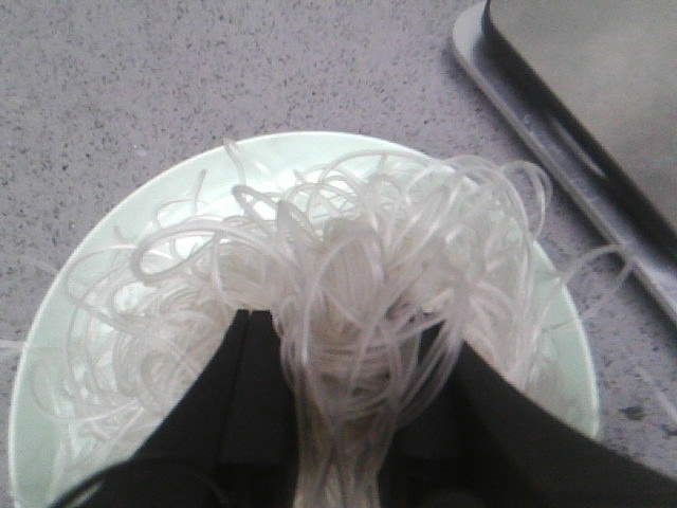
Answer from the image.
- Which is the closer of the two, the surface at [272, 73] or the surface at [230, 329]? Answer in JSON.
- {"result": "surface at [230, 329]"}
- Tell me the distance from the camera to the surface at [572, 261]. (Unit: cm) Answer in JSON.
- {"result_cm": 20.1}
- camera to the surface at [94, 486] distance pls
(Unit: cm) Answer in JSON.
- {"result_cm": 6.9}
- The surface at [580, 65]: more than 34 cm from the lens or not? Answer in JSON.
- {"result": false}
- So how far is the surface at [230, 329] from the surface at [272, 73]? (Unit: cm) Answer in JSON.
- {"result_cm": 17.0}
